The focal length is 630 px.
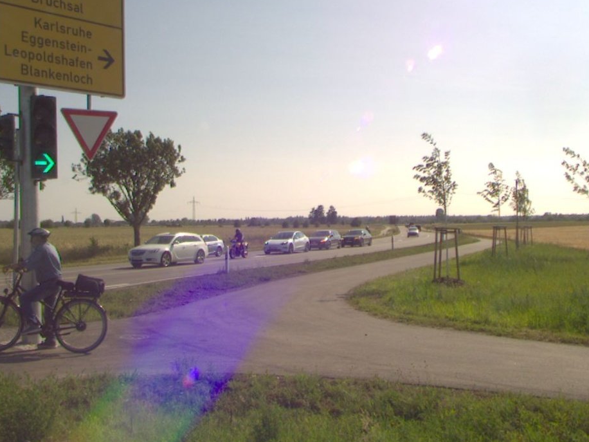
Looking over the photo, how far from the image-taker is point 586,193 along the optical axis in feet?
118

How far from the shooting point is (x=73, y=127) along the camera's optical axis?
9.26 meters

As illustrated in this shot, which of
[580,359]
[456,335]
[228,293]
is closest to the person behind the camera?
[580,359]

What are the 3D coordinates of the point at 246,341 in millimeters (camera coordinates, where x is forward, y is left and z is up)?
(9840, 755, -1823)

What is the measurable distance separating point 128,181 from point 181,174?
15.8 ft

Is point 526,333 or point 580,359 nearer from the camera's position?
point 580,359

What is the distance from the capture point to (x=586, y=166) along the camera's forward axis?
36.4 m

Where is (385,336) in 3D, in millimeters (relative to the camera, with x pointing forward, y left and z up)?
(10774, -1541, -1883)

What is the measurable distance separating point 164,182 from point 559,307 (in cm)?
3906

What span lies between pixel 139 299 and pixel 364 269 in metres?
14.4

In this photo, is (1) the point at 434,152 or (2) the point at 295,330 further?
(1) the point at 434,152

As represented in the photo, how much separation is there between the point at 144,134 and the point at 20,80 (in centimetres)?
4081

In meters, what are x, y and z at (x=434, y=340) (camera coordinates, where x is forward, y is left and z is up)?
(10.43, -2.29, -1.88)

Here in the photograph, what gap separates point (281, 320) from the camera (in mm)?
12437

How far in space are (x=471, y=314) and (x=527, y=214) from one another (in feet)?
154

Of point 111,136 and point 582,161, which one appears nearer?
point 111,136

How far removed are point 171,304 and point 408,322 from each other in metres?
5.64

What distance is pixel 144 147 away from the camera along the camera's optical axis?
4760cm

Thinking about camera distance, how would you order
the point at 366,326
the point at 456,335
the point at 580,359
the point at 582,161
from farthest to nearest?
the point at 582,161
the point at 366,326
the point at 456,335
the point at 580,359

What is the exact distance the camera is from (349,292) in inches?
723

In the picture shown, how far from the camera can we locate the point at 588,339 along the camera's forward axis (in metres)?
10.5

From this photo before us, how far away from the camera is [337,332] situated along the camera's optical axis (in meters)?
10.9

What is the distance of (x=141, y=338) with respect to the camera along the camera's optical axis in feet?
32.4
